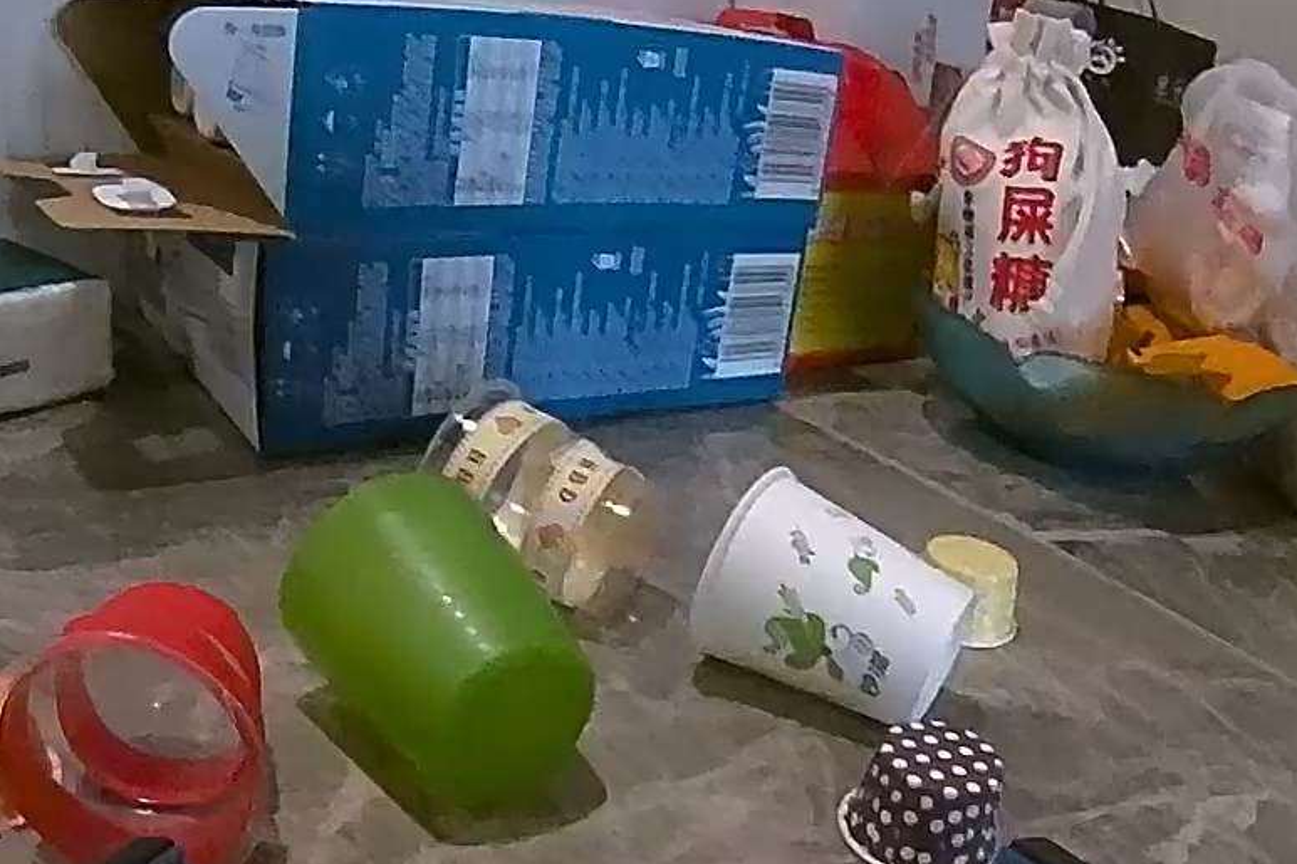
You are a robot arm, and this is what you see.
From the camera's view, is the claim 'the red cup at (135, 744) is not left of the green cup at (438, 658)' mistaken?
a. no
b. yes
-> b.
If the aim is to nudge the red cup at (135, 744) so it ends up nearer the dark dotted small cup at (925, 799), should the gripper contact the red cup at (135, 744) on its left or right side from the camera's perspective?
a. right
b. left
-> b.
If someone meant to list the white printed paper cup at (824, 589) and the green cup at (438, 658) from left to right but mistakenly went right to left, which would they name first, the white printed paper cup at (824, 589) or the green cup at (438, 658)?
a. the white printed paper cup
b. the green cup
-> a.
